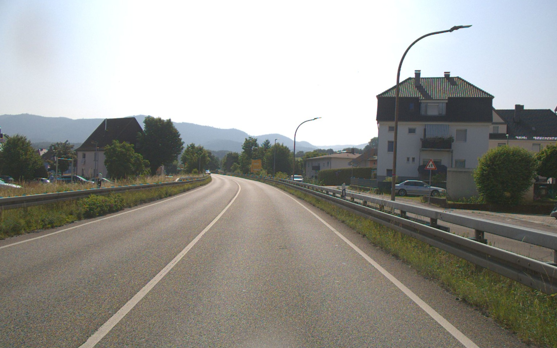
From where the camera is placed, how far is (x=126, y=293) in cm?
626

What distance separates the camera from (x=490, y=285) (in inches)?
222

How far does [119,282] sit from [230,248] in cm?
354

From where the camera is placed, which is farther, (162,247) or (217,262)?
(162,247)

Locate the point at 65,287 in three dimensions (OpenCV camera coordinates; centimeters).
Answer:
(-291, 148, 670)

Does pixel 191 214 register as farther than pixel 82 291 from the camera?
Yes

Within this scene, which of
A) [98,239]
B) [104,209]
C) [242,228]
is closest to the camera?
[98,239]

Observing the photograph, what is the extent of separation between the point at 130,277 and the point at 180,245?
313 centimetres

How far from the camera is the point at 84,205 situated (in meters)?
16.5

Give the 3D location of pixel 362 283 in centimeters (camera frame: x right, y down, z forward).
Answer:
(122, 151, 704)

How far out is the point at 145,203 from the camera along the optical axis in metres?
24.3

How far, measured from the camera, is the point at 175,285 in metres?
6.72

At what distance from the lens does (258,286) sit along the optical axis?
670cm

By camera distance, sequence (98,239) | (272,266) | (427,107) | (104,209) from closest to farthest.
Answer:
(272,266)
(98,239)
(104,209)
(427,107)

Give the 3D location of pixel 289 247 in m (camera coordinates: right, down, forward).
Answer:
(0.22, 1.49, 10.39)

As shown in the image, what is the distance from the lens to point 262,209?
2102 cm

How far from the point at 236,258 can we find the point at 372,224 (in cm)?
488

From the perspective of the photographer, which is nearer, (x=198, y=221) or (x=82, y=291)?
(x=82, y=291)

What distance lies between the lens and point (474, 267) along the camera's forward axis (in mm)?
7242

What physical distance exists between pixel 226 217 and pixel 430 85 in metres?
46.9

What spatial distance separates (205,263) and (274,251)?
65.8 inches

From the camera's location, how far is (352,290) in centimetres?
653

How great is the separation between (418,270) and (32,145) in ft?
251
